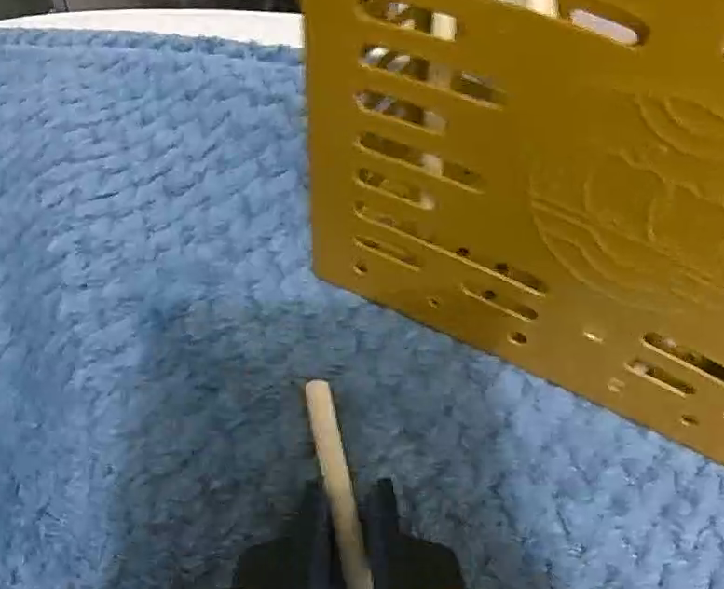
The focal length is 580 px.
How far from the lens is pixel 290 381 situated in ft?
0.454

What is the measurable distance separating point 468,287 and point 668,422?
0.207 feet

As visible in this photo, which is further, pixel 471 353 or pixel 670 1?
pixel 471 353

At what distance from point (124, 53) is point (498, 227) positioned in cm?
21.2

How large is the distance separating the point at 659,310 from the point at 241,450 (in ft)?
0.324

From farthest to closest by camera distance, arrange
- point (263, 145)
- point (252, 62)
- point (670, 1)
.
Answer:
point (252, 62)
point (263, 145)
point (670, 1)

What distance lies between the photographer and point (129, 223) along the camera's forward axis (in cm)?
17.0

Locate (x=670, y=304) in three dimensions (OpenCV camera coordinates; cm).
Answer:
(6.6, 0.1, 11.0)

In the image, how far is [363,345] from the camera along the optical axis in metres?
0.146

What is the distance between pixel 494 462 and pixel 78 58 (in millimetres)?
257

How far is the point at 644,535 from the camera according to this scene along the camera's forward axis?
0.116 m

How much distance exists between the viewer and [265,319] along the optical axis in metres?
0.149

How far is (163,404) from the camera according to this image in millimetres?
133

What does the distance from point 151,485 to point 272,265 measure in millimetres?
70

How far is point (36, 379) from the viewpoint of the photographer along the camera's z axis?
135 mm

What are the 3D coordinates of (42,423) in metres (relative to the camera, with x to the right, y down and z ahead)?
(-0.082, 0.032, 0.128)

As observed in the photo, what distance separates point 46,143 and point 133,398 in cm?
12.9

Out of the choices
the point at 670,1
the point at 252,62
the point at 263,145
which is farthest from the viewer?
the point at 252,62

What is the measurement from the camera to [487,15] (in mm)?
90

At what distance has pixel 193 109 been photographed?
0.683 feet

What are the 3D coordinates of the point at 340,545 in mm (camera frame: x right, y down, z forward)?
(-4, 52, 112)

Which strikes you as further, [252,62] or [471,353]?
[252,62]
